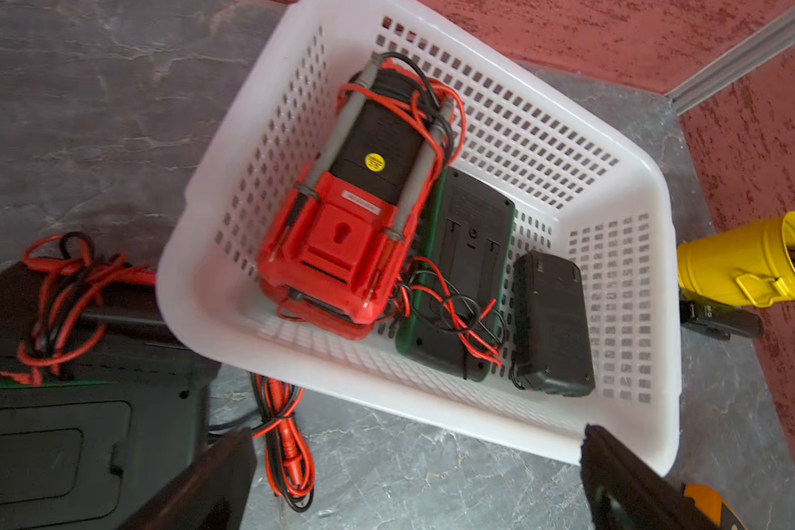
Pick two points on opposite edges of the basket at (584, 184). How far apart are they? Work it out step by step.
True size ≈ 26.4 cm
Edge pixels: (400, 415), (509, 61)
Size in pixels = √((509 − 400)² + (415 − 61)²) = 370 px
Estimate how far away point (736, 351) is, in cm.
47.3
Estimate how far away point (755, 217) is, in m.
0.539
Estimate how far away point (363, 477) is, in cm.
25.8
